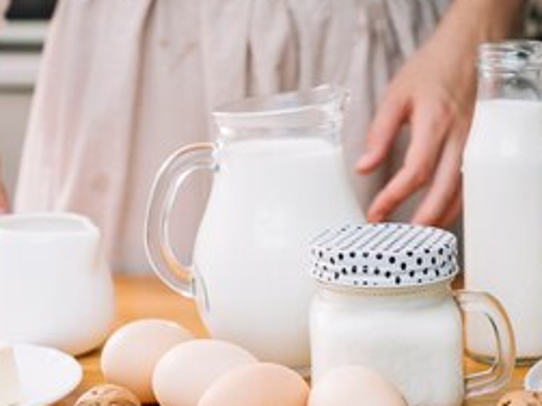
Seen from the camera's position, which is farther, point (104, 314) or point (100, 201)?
point (100, 201)

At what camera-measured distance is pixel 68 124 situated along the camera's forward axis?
4.51ft

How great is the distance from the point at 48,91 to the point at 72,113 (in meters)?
0.04

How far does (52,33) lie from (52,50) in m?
0.02

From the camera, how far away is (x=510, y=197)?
0.84 meters

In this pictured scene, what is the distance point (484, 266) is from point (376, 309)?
0.53 feet

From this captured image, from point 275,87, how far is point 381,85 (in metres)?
0.11

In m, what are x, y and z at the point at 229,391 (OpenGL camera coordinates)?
(-0.02, -0.10, -0.70)

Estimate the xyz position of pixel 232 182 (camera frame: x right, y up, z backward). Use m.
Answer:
(-0.02, 0.01, -0.85)

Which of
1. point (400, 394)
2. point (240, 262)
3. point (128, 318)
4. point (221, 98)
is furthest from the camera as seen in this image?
point (221, 98)

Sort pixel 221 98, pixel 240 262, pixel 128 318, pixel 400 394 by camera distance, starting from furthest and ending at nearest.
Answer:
pixel 221 98, pixel 128 318, pixel 240 262, pixel 400 394

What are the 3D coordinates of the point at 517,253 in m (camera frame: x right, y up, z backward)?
(0.16, -0.03, -0.85)

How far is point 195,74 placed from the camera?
134cm

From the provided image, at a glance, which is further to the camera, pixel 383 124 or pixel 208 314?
pixel 383 124

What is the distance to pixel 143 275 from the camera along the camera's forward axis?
1.27 meters

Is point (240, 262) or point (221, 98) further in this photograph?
point (221, 98)

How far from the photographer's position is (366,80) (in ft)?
4.31

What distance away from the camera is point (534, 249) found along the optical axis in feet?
2.79

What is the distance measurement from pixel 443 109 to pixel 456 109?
0.06ft

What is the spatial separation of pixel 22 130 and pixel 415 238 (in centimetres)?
157

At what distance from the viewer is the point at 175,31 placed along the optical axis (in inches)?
52.3

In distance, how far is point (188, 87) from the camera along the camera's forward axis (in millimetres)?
1349

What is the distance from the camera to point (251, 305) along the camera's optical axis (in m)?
0.84
